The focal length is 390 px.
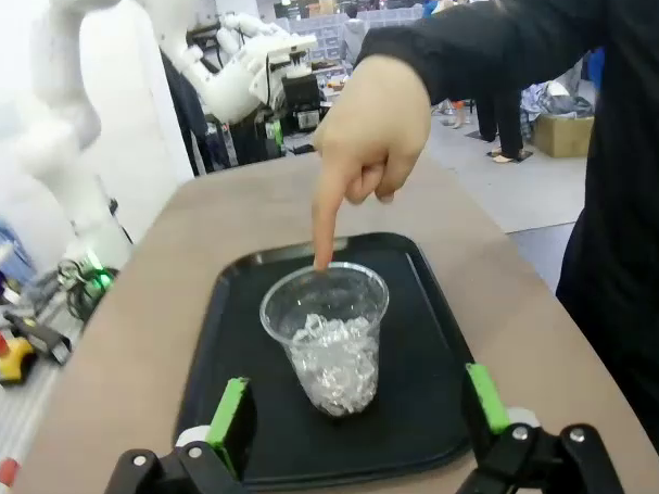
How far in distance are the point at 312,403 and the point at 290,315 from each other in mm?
79

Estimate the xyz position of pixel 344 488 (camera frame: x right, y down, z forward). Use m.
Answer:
(0.012, 0.179, 0.250)

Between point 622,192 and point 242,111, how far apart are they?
58.7 centimetres

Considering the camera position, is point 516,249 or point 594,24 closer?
point 594,24

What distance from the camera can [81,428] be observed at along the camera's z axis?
31.8cm

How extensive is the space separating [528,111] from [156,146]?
320.5 centimetres

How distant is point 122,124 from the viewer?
1.547 metres

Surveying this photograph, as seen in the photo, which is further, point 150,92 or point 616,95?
point 150,92

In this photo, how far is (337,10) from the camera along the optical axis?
562.5cm

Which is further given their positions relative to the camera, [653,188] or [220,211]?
[220,211]

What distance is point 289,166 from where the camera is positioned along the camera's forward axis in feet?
2.811

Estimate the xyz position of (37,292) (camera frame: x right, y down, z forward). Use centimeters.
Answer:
(-71.0, 10.6, 75.0)

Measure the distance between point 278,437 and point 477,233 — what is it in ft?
1.240

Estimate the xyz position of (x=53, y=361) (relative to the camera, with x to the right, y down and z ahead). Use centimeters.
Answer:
(-50.7, 20.7, 56.5)

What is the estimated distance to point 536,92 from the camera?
122.47 inches

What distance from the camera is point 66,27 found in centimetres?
51.5

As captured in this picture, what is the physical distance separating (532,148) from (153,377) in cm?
378.6

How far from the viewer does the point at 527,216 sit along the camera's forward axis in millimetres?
2252

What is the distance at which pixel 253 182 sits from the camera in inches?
31.67

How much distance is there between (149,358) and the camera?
40.0 cm

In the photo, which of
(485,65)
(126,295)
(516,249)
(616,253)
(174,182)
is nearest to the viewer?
(485,65)

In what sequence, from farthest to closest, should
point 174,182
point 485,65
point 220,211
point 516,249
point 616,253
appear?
1. point 174,182
2. point 220,211
3. point 516,249
4. point 616,253
5. point 485,65

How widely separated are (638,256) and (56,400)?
66.8cm
